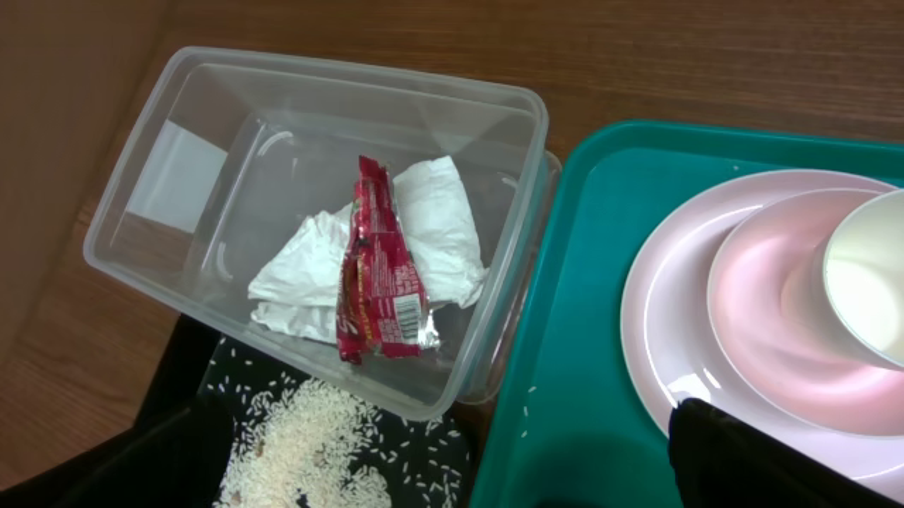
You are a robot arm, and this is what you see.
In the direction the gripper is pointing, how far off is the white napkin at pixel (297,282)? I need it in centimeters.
20.4
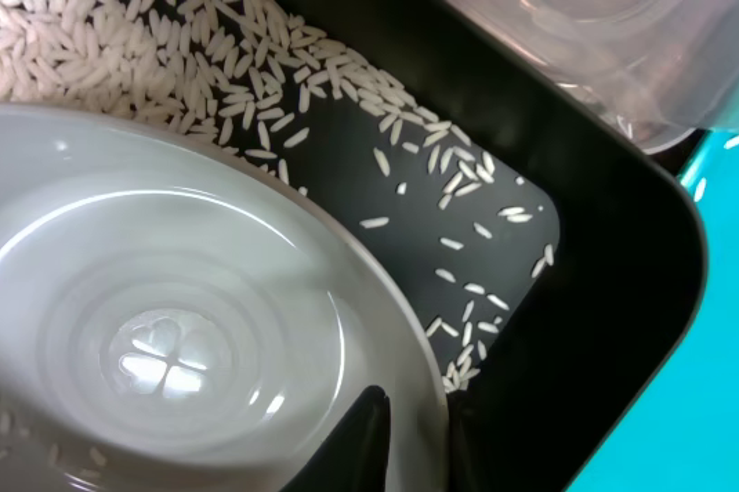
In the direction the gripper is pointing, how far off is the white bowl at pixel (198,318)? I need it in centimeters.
2.1
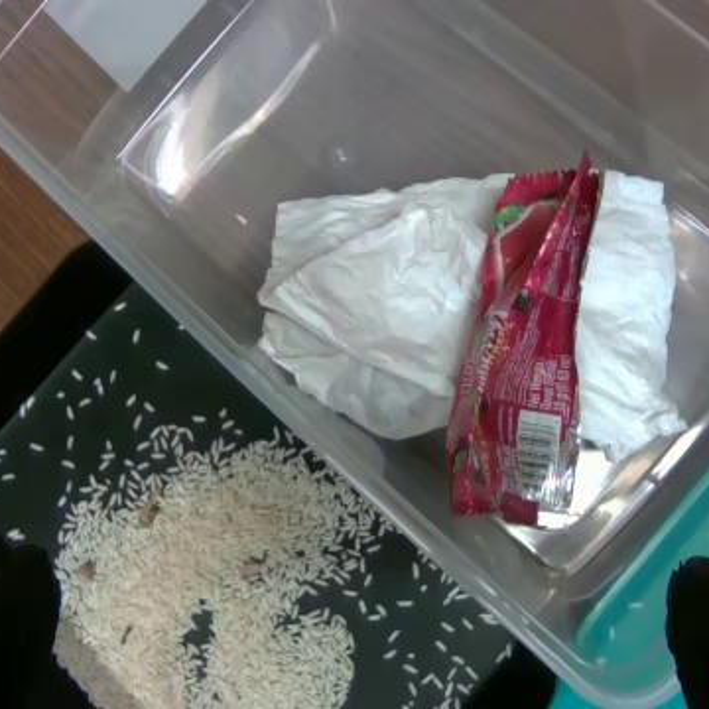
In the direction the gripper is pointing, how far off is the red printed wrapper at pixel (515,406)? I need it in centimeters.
13.7
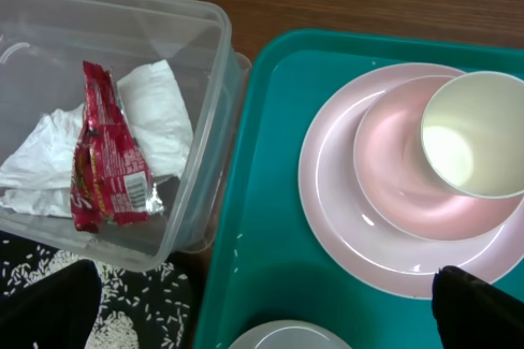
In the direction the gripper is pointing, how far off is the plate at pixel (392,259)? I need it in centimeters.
14.2
